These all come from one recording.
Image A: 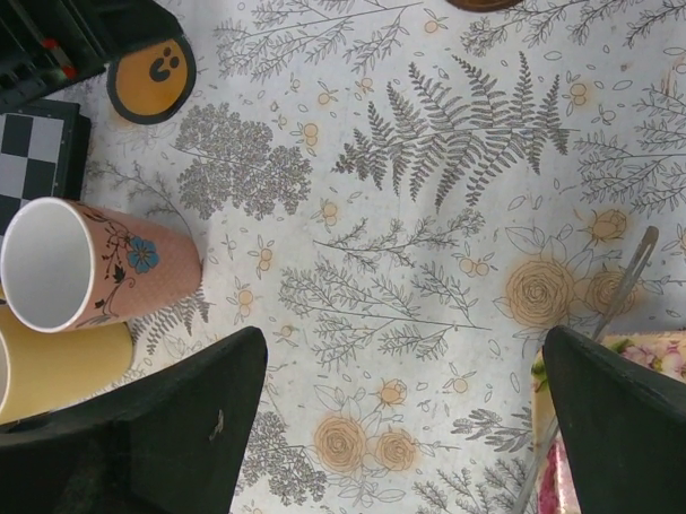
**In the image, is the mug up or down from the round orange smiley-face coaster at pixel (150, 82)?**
down

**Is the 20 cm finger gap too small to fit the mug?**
no

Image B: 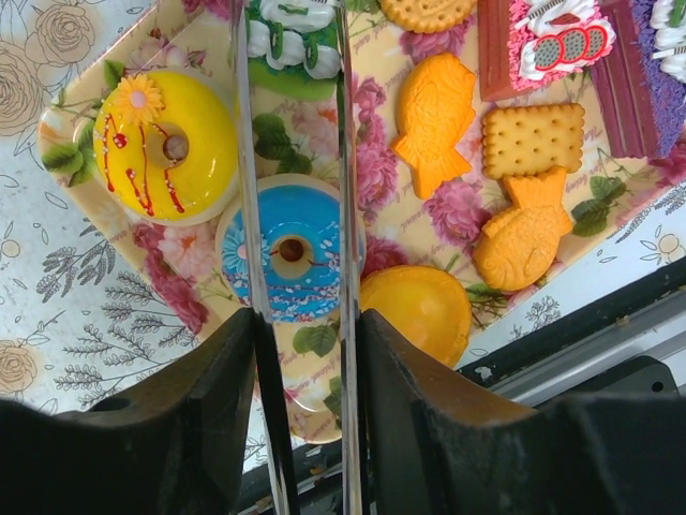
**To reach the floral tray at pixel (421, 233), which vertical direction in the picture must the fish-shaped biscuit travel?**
down

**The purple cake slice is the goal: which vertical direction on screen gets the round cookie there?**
up

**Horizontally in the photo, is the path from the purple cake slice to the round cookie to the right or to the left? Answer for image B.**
left

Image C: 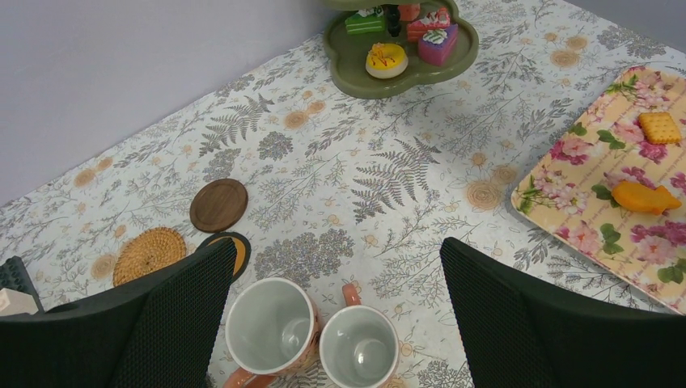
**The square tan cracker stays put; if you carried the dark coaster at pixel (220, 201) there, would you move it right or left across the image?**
right

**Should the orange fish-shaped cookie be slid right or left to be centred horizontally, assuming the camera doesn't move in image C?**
left

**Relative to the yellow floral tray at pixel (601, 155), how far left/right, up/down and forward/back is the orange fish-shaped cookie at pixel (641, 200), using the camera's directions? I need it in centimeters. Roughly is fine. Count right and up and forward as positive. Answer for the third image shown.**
0, -5, -6

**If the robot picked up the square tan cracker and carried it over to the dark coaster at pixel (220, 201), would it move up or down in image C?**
down

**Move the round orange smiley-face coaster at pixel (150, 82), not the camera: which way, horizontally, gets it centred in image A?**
right

